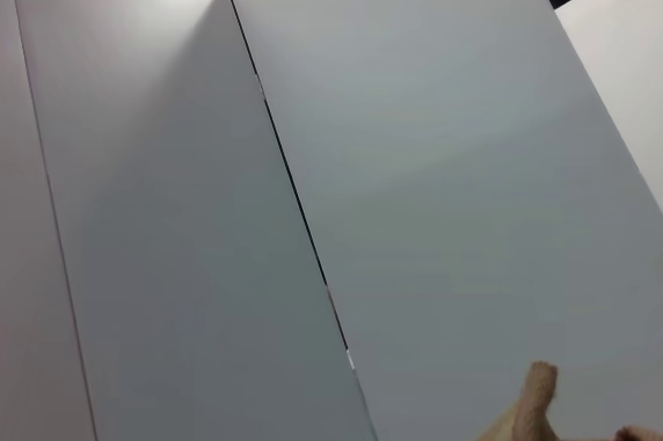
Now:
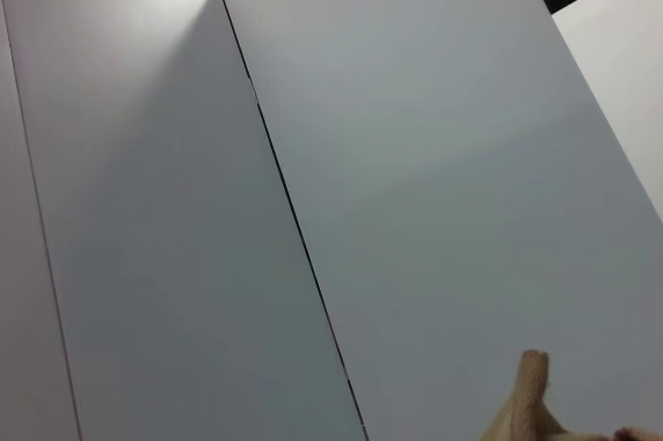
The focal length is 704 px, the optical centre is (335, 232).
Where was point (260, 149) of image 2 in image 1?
[267, 146]
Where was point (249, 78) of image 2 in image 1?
[257, 74]
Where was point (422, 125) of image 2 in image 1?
[427, 121]
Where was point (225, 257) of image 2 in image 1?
[234, 252]
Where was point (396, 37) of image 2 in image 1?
[401, 34]
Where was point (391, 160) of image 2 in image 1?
[396, 156]
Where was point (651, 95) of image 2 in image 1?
[657, 89]
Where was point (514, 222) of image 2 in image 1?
[518, 217]
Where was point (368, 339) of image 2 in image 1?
[374, 333]
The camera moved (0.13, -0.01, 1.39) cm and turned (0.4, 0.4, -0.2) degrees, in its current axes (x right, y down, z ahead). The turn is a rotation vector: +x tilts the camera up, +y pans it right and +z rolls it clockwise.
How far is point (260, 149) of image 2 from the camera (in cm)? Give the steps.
Match in image 1: (267, 146)
Lens distortion: small
With the camera's turn undone = (267, 146) rotated by (-0.4, -0.4, 0.2) degrees = (262, 151)
Disparity in x = 262 - 260 = 2 px, too small to triangulate
Estimated depth ≈ 107.9 cm
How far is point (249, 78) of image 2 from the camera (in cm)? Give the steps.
Match in image 1: (257, 74)
Lens distortion: small
With the camera's turn undone = (257, 74) rotated by (-0.4, -0.4, 0.2) degrees = (253, 79)
Disparity in x = 253 - 249 = 4 px, too small to triangulate
Estimated depth ≈ 116.6 cm
